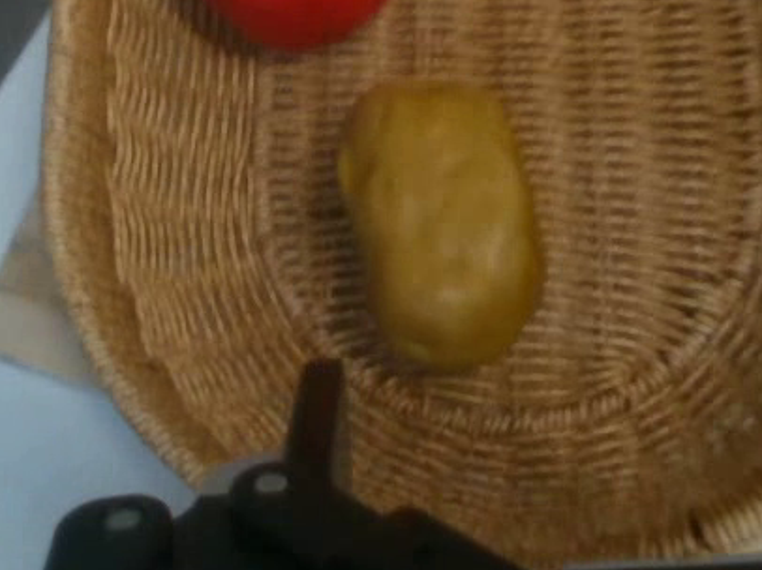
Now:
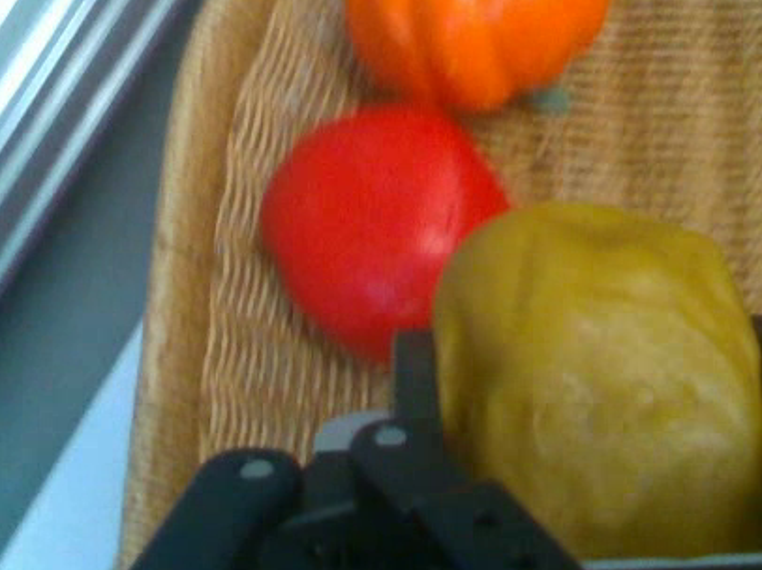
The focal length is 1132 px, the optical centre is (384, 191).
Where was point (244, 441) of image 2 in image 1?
[145, 112]
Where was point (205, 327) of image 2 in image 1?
[109, 4]
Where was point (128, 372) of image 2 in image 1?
[22, 87]
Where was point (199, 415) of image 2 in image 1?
[106, 73]
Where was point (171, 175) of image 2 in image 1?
out of view
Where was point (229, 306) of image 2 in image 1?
out of view
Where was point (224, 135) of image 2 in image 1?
out of view
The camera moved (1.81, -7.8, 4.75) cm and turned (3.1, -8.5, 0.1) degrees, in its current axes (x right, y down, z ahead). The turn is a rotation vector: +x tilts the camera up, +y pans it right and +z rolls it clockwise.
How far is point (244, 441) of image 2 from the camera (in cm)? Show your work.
Same point in image 1: (145, 112)
Lens distortion: small
Without the rotation = (145, 112) rotated by (-3.1, 8.5, -0.1) degrees = (317, 175)
Disparity in y = 175 − 441 = -266 px
Pixels from centre = 175 − 191 = -16 px
Depth = (focal length × move down − pixels from centre × move ahead) / disparity = (1132 × (-7.8) − (-16) × 4.75) / (-266) = (-8829.6 − (-76)) / (-266) = -8753.6 / (-266) = 32.9 cm
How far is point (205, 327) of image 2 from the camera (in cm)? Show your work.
Same point in image 1: (109, 4)
Lens distortion: small
Without the rotation = (109, 4) rotated by (-3.1, 8.5, -0.1) degrees = (283, 71)
Disparity in y = 71 − 327 = -256 px
Pixels from centre = 71 − 191 = -120 px
Depth = (focal length × move down − pixels from centre × move ahead) / disparity = (1132 × (-7.8) − (-120) × 4.75) / (-256) = (-8829.6 − (-570)) / (-256) = -8259.6 / (-256) = 32.3 cm
